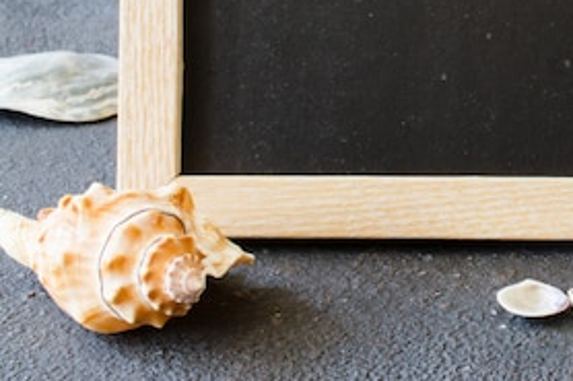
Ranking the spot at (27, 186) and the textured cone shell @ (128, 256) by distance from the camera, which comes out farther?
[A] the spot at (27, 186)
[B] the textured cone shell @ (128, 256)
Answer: A
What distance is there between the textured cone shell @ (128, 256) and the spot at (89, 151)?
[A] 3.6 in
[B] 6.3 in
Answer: B
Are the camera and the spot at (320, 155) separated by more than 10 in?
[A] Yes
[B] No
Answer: A
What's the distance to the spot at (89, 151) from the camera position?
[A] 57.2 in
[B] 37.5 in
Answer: B
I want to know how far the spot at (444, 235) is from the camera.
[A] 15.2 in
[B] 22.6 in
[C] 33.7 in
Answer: C
